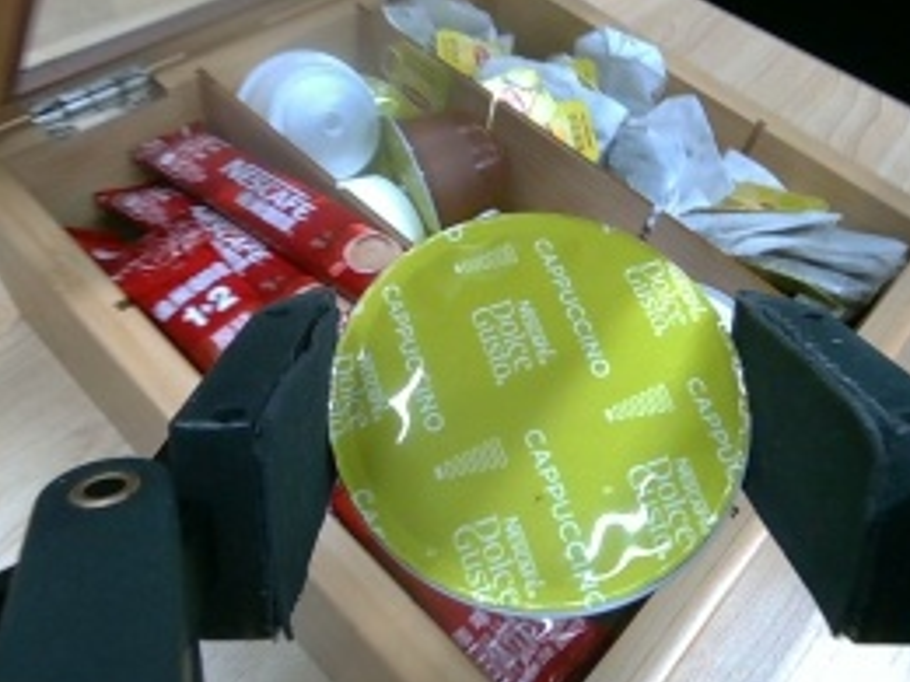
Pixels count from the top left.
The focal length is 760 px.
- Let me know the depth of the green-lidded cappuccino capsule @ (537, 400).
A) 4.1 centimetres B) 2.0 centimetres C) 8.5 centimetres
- C)
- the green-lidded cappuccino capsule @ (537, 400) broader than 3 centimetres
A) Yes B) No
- A)
